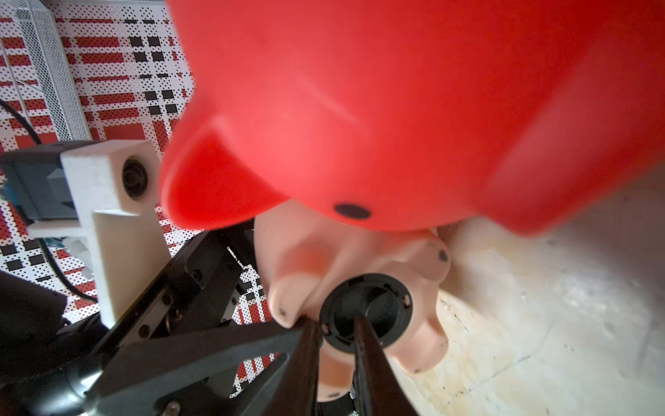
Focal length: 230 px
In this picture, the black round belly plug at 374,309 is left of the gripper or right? right
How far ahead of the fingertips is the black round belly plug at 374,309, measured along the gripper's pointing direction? 1.4cm
